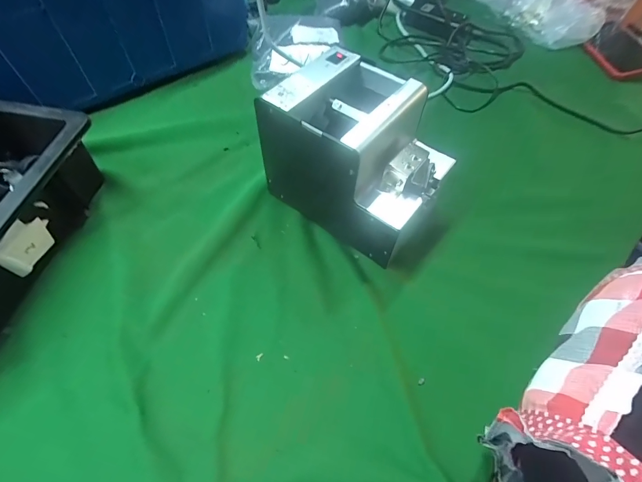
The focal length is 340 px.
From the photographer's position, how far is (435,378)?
1.064ft

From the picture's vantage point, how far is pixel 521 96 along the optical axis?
57.1cm

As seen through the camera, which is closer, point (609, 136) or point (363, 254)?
point (363, 254)

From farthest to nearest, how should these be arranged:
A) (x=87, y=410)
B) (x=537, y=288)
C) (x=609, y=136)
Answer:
(x=609, y=136)
(x=537, y=288)
(x=87, y=410)

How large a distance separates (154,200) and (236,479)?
0.33m

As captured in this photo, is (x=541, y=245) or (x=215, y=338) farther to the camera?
(x=541, y=245)

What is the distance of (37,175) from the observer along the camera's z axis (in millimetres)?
340

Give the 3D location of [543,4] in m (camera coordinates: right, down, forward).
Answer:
(0.472, -0.501, 0.718)

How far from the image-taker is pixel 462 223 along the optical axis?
42.7 centimetres

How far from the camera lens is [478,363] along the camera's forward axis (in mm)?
333

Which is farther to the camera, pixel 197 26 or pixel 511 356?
pixel 197 26

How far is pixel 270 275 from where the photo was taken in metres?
0.38

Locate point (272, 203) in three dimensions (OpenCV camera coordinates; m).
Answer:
(-0.063, -0.049, 0.438)

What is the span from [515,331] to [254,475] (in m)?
0.28

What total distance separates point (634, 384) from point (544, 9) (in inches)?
32.23

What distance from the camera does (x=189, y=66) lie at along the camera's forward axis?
0.57 meters

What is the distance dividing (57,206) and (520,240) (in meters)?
0.55

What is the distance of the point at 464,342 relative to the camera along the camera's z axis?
34.8cm

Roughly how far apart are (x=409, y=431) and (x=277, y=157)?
29.7 centimetres

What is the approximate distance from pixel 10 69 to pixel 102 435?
1.486ft

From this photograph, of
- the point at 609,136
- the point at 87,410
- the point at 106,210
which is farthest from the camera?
the point at 609,136

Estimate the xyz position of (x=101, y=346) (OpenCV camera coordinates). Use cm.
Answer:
(-21.4, 10.2, 33.0)

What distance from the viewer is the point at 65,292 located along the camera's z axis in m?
0.36
